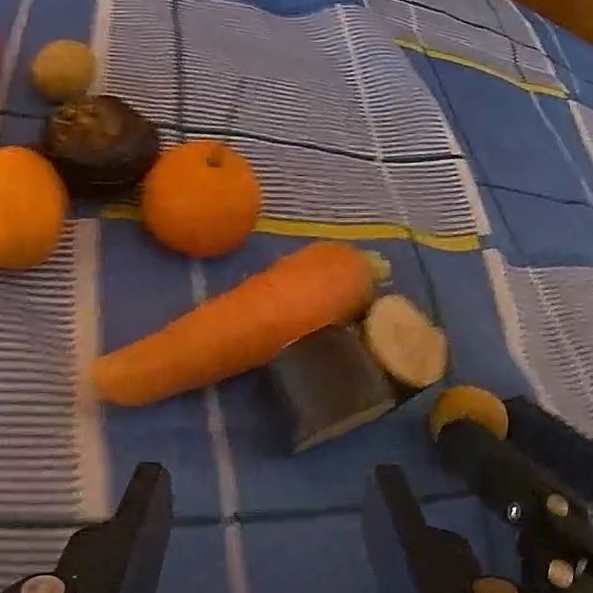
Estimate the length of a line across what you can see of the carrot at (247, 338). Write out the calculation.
Physical span ≈ 2.5 cm
Edges: (223, 293), (262, 366)
Apparent span = √((262 − 223)² + (366 − 293)²) = 83 px
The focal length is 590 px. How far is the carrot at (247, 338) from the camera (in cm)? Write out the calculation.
Distance = focal length × physical span ÷ apparent span = 590 × 2.5 ÷ 83 = 17.8 cm
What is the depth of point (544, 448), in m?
0.18
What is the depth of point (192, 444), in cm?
16.9
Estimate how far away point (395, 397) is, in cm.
18.5
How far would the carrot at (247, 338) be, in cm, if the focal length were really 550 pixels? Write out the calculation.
Distance = focal length × physical span ÷ apparent span = 550 × 2.5 ÷ 83 = 16.6 cm
